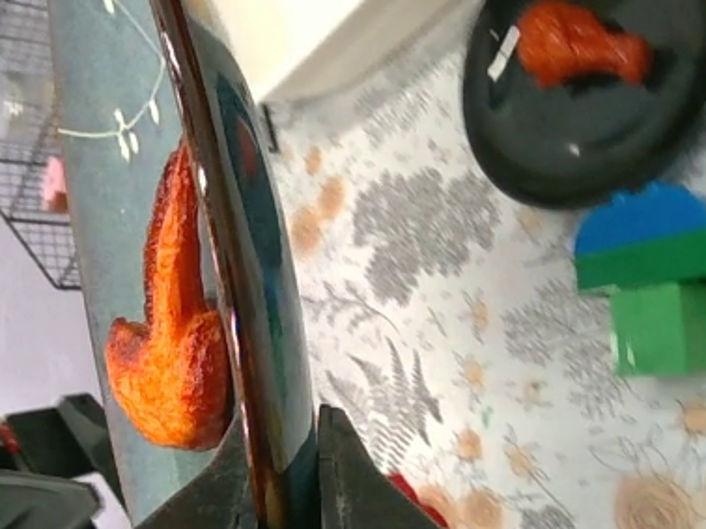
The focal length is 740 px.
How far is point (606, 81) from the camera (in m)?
0.352
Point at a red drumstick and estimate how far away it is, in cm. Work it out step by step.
Pixel: (604, 45)
Opposite edges: (516, 42), (645, 42)
Size in pixels = 645 - 516 = 129 px
Real size: about 6.1 cm
Depth = focal length * real size / size in pixels = 740 * 6.1 / 129 = 35.0 cm
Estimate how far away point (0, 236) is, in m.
0.841
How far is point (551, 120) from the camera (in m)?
0.380
